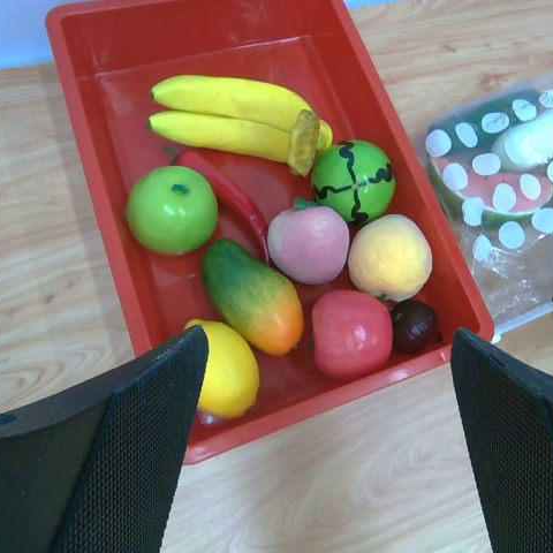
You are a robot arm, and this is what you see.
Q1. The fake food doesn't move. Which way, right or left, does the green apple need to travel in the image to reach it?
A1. right

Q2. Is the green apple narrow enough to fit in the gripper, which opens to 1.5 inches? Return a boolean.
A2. false

